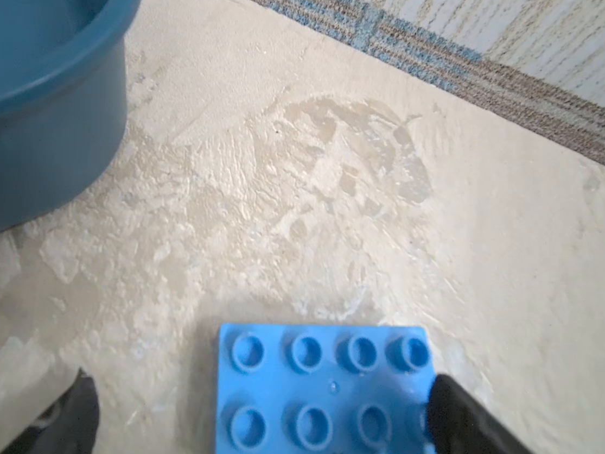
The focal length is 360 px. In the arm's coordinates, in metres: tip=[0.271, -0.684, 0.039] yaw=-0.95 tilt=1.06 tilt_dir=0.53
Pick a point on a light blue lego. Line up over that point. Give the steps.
Light blue lego: pixel (324, 398)
Spot straight below the gripper: (256, 395)
Gap right in the picture ≈ 0.019 m
Gap up in the picture ≈ 0.000 m
Picture right, in the arm's axes = (cos(yaw), sin(yaw)) = (cos(-0.95), sin(-0.95)) = (0.582, -0.813)
Picture up, in the arm's axes = (-sin(yaw), cos(yaw)) = (0.813, 0.582)
Move = gap right · picture right + gap up · picture up = 0.019 · (0.582, -0.813) + 0.000 · (0.813, 0.582) = (0.011, -0.015) m
New position = tip + move = (0.271, -0.684) + (0.011, -0.015) = (0.282, -0.699) m
Length of the move = √(0.011² + (-0.015)²) = 0.019 m
Lined up already (within 0.02 m)? 0.019 < 0.02, so yes
